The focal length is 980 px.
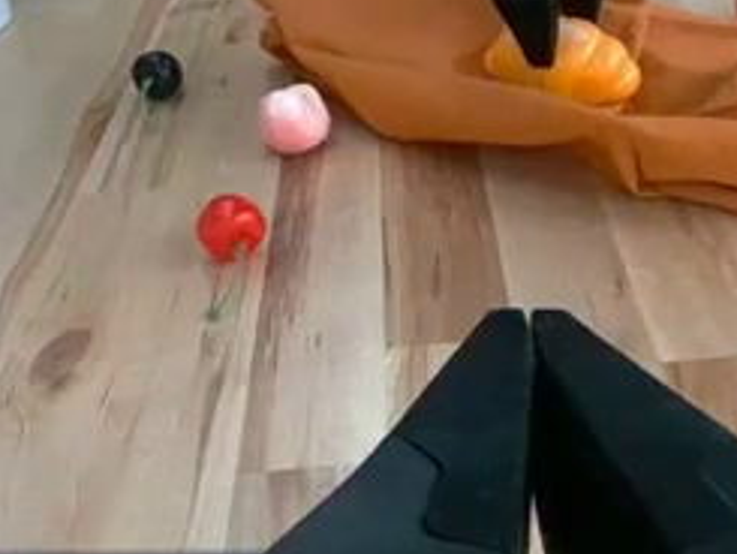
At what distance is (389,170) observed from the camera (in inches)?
16.70

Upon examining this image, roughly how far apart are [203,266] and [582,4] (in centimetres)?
20.8

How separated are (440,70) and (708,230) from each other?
0.436ft

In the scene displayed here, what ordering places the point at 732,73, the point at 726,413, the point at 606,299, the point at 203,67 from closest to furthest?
the point at 726,413
the point at 606,299
the point at 732,73
the point at 203,67

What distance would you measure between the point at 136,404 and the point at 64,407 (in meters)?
0.02

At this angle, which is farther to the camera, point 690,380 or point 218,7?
point 218,7

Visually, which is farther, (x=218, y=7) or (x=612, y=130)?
(x=218, y=7)

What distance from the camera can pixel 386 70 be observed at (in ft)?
1.42

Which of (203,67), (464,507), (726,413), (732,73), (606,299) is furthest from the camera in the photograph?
(203,67)

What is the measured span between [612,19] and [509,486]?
0.44 metres

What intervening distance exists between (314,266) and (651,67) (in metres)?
0.20

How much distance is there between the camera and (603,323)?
1.087 ft

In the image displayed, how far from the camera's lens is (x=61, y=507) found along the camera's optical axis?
0.29 m

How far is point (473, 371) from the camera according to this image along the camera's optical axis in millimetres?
89

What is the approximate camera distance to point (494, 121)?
0.40 metres

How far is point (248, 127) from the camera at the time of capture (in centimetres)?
47.0

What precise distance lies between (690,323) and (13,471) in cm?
21.9

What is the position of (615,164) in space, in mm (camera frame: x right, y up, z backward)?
(96, 44, -374)

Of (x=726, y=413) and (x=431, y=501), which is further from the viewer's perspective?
(x=726, y=413)

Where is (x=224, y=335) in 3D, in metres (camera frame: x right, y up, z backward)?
(-0.049, -0.019, -0.347)

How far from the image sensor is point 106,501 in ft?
0.96

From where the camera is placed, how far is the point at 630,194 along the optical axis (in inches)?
15.35

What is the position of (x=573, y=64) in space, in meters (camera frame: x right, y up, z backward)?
(0.093, 0.096, -0.432)
